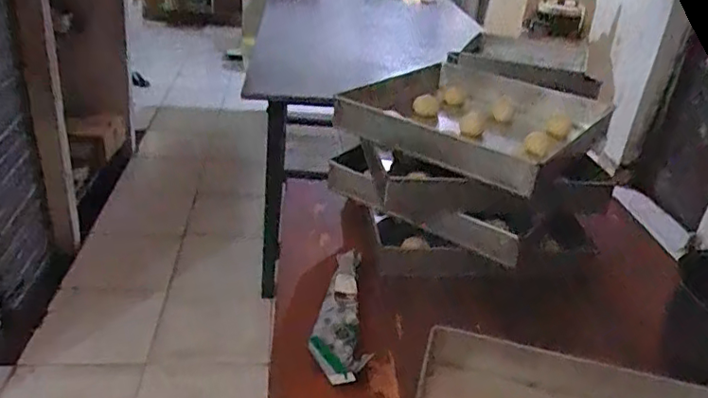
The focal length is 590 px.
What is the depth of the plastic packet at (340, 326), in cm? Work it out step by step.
Opposite edges: (338, 254), (354, 382)
Real size ≈ 20.3 cm
Apparent size = √((354 - 338)² + (382 - 254)²) = 129 px
Depth = focal length · real size / apparent size = 590 · 20.3 / 129 = 92.8 cm
